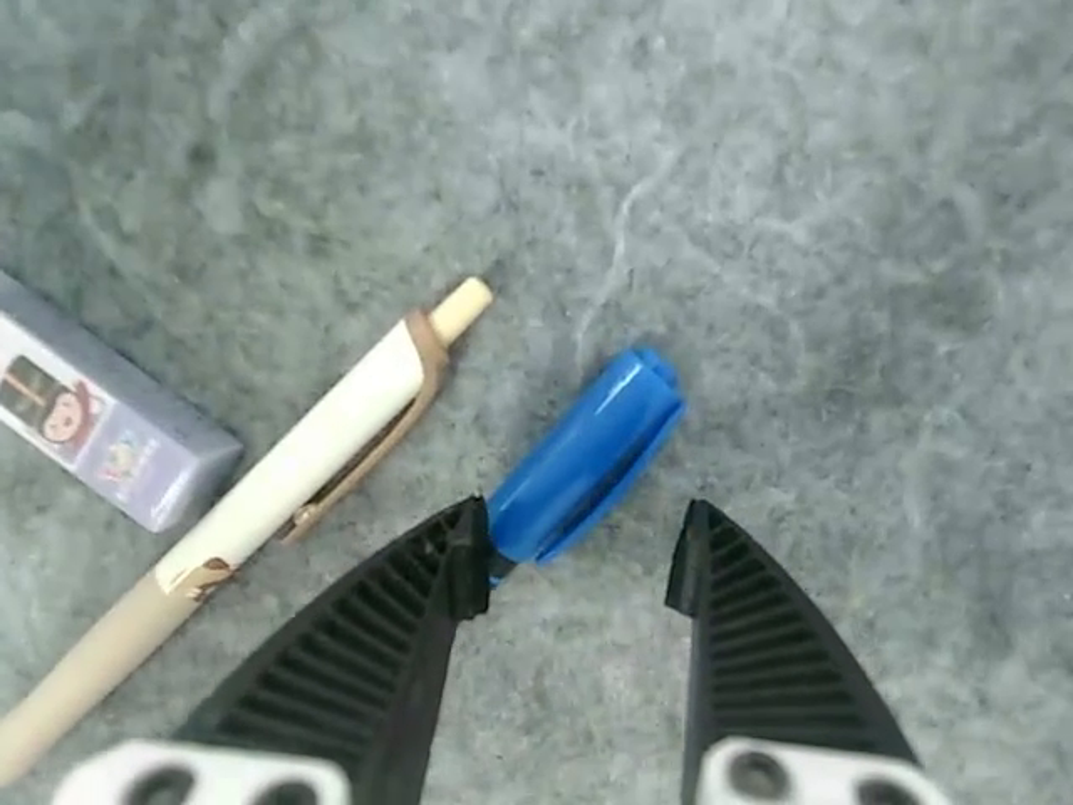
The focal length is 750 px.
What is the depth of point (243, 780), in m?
0.073
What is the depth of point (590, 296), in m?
0.131
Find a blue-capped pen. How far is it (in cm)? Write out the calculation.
Location: (587, 451)
Edges: (501, 557), (672, 366)
Apparent span = √((672 - 501)² + (557 - 366)²) = 256 px
Real span ≈ 4.3 cm
Distance = focal length × real span / apparent span = 750 × 4.3 / 256 = 12.6 cm
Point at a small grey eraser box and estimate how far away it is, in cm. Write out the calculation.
Location: (99, 428)
Edges: (54, 460), (126, 359)
Apparent span = √((126 - 54)² + (460 - 359)²) = 124 px
Real span ≈ 2.2 cm
Distance = focal length × real span / apparent span = 750 × 2.2 / 124 = 13.3 cm
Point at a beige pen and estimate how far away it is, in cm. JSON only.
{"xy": [300, 485], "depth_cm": 13.1}
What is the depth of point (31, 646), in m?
0.152
